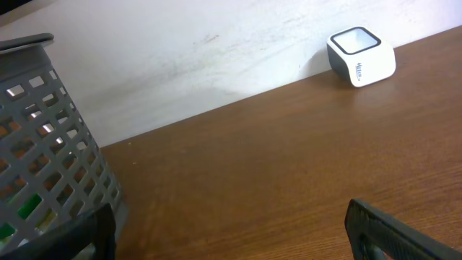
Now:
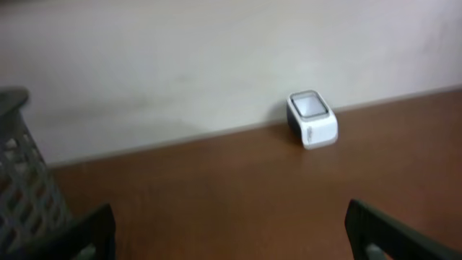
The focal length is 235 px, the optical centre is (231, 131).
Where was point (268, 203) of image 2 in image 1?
[314, 145]
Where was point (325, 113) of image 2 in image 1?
[378, 44]
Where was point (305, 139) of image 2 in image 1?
[354, 77]
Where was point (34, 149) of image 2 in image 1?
[62, 92]
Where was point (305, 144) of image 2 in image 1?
[355, 83]
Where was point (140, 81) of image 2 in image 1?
[168, 49]
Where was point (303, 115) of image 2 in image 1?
[349, 52]
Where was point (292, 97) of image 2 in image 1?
[334, 37]
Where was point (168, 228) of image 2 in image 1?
[205, 181]
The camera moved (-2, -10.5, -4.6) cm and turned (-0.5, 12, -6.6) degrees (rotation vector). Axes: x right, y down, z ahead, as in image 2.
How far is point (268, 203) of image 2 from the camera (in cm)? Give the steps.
Match in image 1: (314, 145)
Lens distortion: small
Without the rotation = (314, 145) rotated by (0.5, -12, 6.6) degrees = (260, 149)
Parallax in y = 149 - 203 = -54 px
Pixels from centre = 149 - 131 = 18 px
Depth = (focal length × move down - pixels from centre × move ahead) / parallax = (235 × (-10.5) - 18 × (-4.6)) / (-54) = (-2467.5 - (-82.8)) / (-54) = -2384.7 / (-54) = 44.2 cm
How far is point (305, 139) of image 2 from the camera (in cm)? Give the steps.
Match in image 1: (354, 77)
Lens distortion: small
Without the rotation = (354, 77) rotated by (0.5, -12, 6.6) degrees = (302, 90)
Parallax in y = 90 - 139 = -49 px
Pixels from centre = 90 - 131 = -41 px
Depth = (focal length × move down - pixels from centre × move ahead) / parallax = (235 × (-10.5) - (-41) × (-4.6)) / (-49) = (-2467.5 - 188.6) / (-49) = -2656.1 / (-49) = 54.2 cm
